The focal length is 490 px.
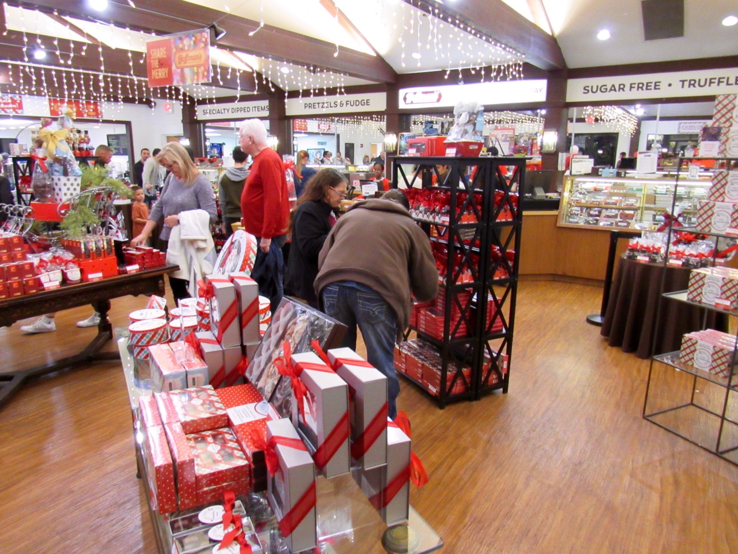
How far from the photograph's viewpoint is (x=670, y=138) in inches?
642

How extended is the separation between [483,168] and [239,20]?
738cm

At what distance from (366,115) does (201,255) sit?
10.3 m

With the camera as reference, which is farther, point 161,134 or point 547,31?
point 161,134

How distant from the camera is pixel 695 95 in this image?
28.0 feet

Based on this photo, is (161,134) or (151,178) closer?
(151,178)

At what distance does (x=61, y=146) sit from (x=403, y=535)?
138 inches

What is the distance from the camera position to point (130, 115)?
1547 centimetres

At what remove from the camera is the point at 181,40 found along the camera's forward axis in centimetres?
586

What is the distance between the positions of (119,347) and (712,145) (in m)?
3.44

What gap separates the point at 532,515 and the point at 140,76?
1256cm

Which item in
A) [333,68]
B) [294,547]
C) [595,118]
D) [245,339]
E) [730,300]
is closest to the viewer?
[294,547]

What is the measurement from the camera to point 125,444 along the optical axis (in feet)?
9.51

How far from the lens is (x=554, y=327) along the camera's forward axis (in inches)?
199

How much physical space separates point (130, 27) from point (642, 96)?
345 inches

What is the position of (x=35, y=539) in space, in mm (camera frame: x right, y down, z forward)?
(-1488, 1169, 2193)

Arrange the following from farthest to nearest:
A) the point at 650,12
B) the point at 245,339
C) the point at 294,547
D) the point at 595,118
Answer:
the point at 595,118
the point at 650,12
the point at 245,339
the point at 294,547

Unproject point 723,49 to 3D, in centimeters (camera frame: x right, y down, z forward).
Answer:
(576, -370, 799)

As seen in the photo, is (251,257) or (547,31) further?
(547,31)

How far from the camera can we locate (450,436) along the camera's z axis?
304cm

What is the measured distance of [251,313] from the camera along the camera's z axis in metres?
1.79

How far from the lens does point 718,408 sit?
3.45 m

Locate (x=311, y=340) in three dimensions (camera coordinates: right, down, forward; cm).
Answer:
(-17, 19, 148)
